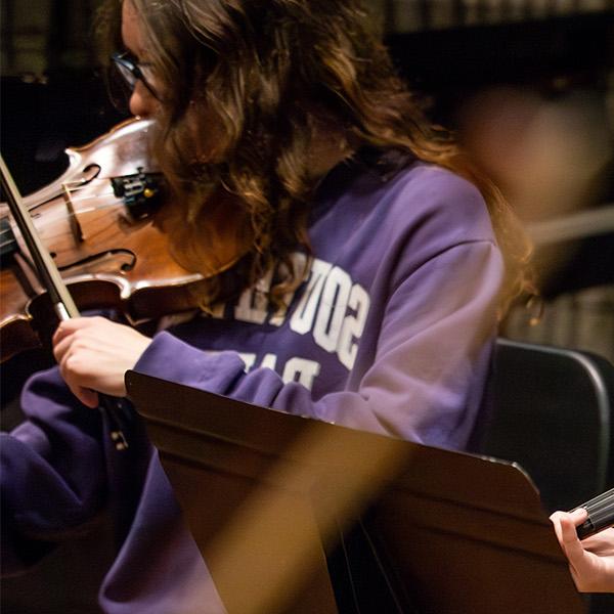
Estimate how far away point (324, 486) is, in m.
4.53
